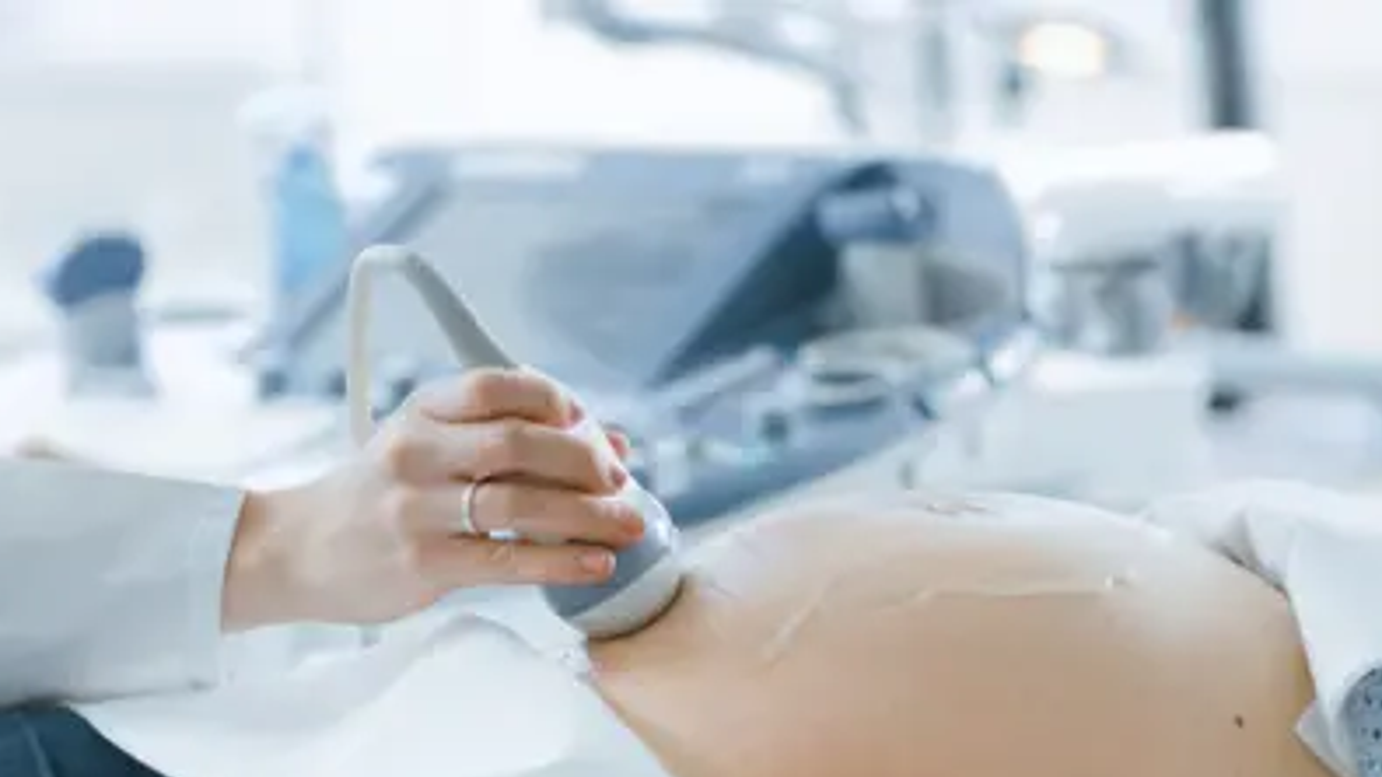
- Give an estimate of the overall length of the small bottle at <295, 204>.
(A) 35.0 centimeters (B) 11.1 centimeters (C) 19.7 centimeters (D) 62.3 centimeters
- (C)
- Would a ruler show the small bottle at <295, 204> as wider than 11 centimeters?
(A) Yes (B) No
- (B)
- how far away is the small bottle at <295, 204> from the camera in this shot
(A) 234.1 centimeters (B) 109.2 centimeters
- (A)
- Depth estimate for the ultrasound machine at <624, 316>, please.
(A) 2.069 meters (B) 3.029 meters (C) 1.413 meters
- (A)
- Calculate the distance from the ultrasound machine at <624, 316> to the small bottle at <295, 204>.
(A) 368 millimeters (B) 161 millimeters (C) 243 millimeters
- (A)
